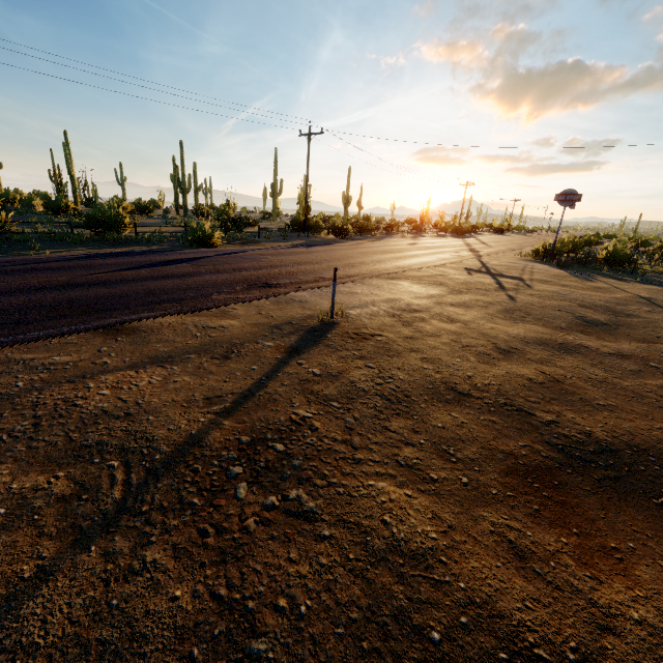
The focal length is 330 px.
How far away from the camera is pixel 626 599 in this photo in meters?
2.29

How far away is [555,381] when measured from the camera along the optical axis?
5387 mm

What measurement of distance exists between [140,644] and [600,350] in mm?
8851

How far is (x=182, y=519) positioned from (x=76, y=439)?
150 cm

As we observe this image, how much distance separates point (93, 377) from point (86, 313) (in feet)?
8.80

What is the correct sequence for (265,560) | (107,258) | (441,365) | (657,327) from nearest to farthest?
1. (265,560)
2. (441,365)
3. (657,327)
4. (107,258)

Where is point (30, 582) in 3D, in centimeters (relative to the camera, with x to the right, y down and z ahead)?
(-183, 152, 201)

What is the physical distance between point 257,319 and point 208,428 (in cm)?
358

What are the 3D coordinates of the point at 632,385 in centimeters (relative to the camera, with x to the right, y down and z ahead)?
(520, 94, 573)

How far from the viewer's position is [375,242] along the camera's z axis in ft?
86.5

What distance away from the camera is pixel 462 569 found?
2359 millimetres

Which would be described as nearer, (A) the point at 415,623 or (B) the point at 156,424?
(A) the point at 415,623

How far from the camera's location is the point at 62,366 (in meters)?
4.37

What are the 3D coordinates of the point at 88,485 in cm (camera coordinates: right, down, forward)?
(-198, 125, 270)

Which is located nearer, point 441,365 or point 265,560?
point 265,560

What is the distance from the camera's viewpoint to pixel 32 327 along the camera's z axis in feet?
17.4

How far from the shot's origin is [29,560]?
213 centimetres

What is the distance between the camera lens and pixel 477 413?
430 centimetres

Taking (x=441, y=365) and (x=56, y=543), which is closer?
(x=56, y=543)

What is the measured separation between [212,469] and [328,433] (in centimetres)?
120

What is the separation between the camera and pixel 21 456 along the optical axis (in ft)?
9.52

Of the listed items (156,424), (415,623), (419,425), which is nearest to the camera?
(415,623)

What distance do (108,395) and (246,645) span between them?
3.02 meters
